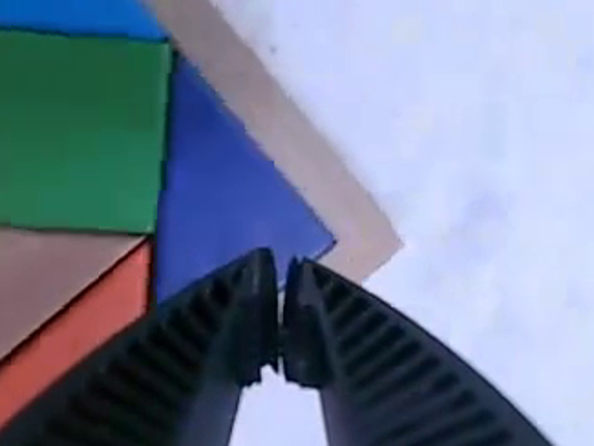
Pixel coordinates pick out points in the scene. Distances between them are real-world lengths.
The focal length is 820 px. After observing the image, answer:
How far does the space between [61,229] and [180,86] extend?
0.035 m

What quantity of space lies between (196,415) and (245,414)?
84 millimetres

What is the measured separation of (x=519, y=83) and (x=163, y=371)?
10.1cm

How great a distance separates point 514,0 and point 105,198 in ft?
0.294

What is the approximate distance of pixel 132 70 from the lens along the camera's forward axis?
0.493ft

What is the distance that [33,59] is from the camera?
0.148 metres

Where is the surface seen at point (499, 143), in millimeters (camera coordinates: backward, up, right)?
(-171, 17, 43)

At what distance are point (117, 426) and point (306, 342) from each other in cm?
3.3

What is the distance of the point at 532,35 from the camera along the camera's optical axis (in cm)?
16.5

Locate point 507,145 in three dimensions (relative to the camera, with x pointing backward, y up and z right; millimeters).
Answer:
(-171, 16, 44)

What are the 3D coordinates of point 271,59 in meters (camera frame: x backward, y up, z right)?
(-0.161, 0.032, -0.005)

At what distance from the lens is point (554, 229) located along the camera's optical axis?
0.177m

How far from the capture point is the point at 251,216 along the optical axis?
0.162 m

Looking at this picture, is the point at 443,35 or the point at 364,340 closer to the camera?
the point at 364,340

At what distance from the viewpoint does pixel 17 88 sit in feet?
0.489

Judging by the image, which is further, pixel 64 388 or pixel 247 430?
pixel 247 430

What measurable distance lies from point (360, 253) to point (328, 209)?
1.1cm

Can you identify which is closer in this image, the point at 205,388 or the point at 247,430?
the point at 205,388

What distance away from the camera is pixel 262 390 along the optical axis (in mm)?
180

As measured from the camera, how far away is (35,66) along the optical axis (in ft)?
0.487

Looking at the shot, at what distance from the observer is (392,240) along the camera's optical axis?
6.49 inches
